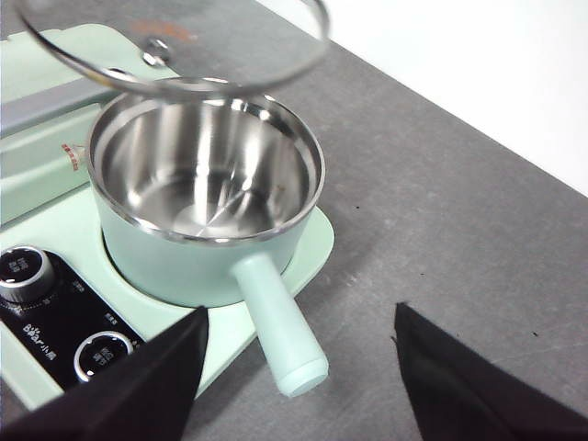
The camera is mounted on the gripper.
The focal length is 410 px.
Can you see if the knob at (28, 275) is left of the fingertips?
Yes
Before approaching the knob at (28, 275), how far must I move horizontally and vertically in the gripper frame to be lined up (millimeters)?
left by 175, down by 58
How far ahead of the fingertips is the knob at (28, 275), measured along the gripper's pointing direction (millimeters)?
131
